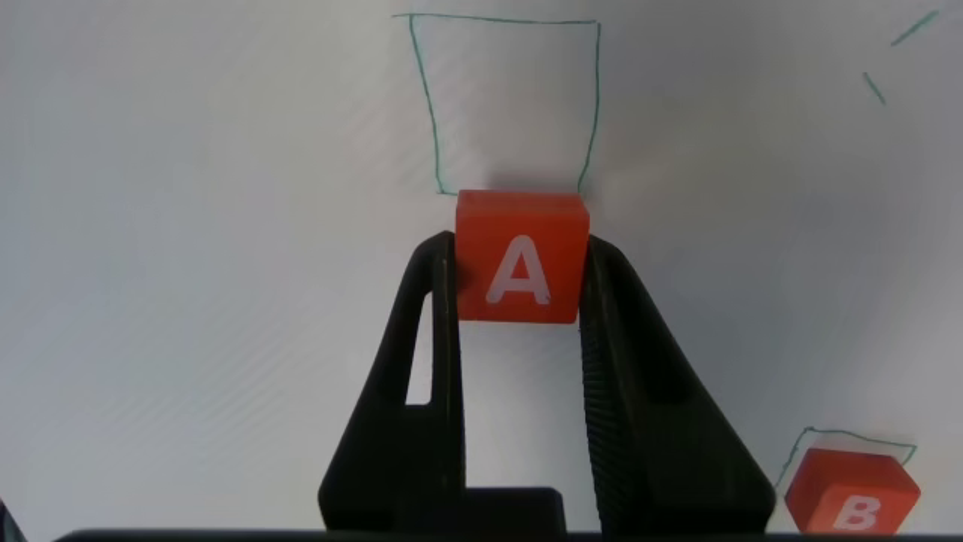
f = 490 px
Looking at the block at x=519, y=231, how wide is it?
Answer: Around 2.9 cm.
